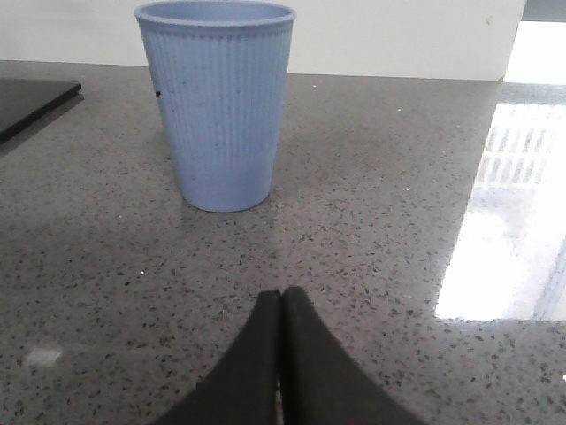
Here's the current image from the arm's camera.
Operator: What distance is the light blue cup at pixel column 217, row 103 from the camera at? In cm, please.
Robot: Estimated at 21.1 centimetres.
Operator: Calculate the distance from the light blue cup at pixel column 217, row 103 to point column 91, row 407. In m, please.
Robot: Around 0.138 metres, point to point.
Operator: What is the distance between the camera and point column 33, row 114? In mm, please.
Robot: Roughly 369 millimetres.
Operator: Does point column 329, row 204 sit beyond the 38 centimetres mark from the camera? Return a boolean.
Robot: false
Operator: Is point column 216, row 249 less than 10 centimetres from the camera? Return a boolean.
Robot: false
